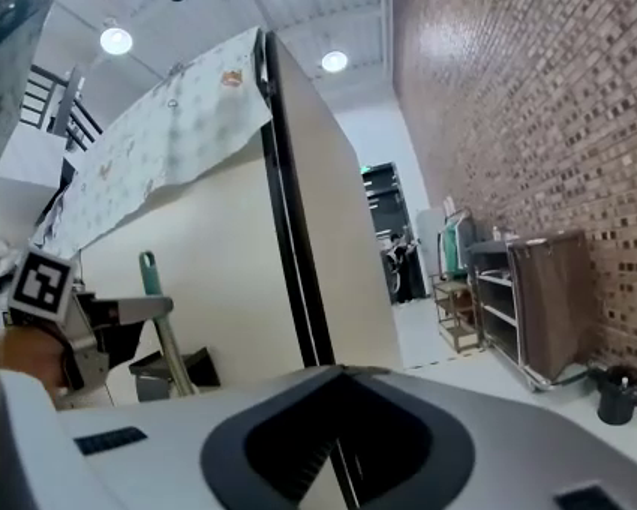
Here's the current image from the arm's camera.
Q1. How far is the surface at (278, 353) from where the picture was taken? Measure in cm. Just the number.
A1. 41.1

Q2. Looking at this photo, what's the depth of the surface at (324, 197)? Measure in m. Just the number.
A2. 0.576

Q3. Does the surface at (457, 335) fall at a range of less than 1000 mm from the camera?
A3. no

